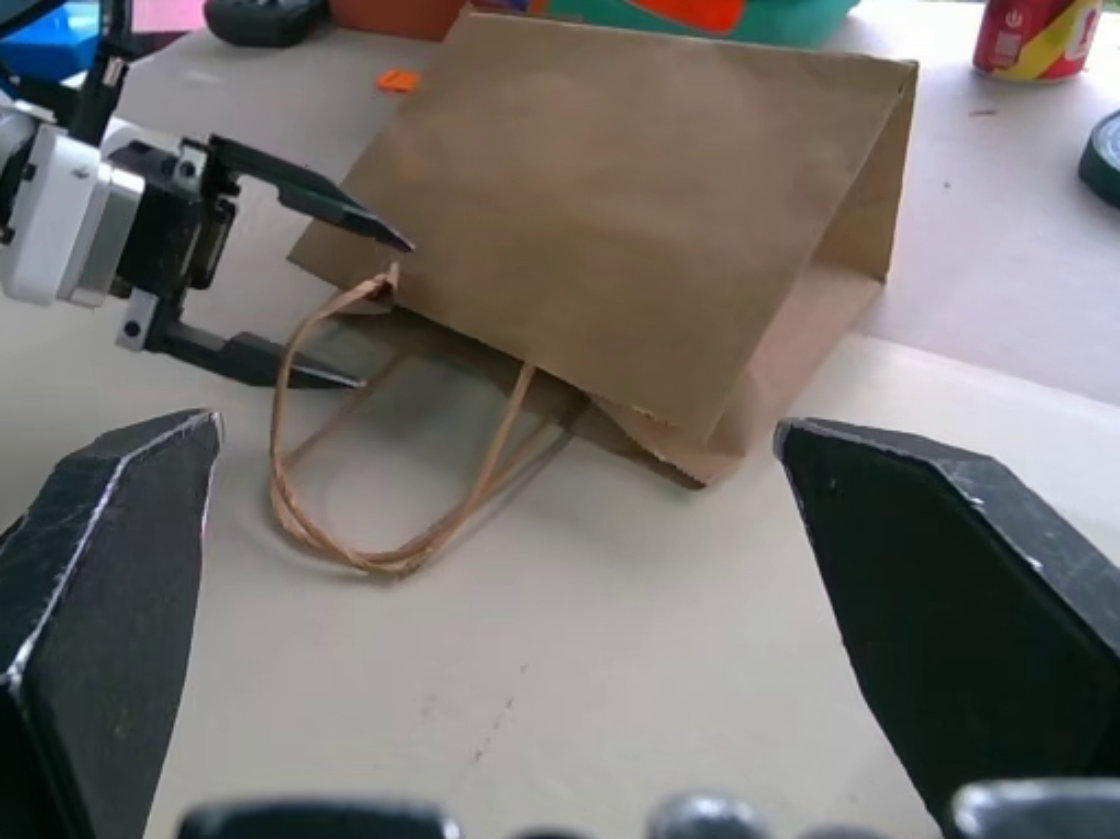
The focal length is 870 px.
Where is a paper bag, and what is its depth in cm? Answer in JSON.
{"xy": [653, 216], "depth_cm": 30.2}
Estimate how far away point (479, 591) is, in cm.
26.9
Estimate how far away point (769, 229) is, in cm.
28.2
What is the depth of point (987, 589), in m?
0.069
